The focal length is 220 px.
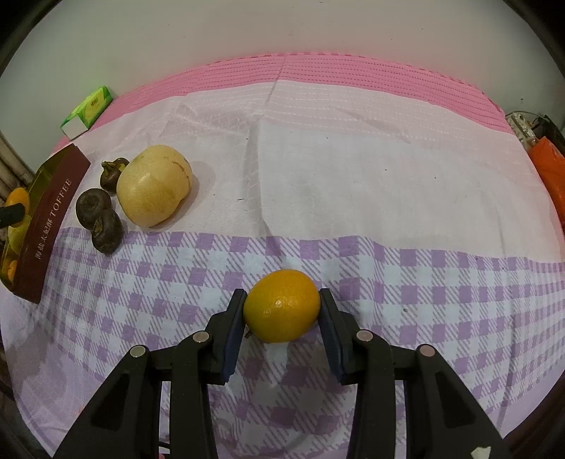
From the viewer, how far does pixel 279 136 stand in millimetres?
178

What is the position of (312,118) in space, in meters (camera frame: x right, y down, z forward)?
(0.032, -0.123, 0.194)

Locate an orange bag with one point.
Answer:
(549,170)

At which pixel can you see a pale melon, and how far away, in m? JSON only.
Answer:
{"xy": [154, 190], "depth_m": 0.126}

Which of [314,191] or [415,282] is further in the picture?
[314,191]

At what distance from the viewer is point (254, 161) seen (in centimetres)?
16.0

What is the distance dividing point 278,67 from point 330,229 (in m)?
0.300

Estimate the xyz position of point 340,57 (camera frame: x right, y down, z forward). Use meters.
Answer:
(0.105, -0.325, 0.274)

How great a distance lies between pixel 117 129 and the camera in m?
0.251

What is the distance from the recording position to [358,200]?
0.148 metres

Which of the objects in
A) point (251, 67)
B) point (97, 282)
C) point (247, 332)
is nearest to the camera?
point (247, 332)

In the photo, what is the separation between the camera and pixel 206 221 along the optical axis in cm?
15.1

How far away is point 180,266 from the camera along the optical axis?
0.137 metres

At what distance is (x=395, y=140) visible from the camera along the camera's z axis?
0.176 meters

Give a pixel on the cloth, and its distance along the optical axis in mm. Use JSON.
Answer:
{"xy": [353, 170], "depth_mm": 161}

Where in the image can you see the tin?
[49, 219]

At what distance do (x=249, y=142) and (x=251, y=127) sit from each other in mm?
25

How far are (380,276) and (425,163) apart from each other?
0.412 feet

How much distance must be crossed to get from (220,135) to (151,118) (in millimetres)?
154

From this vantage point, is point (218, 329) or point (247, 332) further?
point (247, 332)

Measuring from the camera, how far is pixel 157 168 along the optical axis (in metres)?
0.125
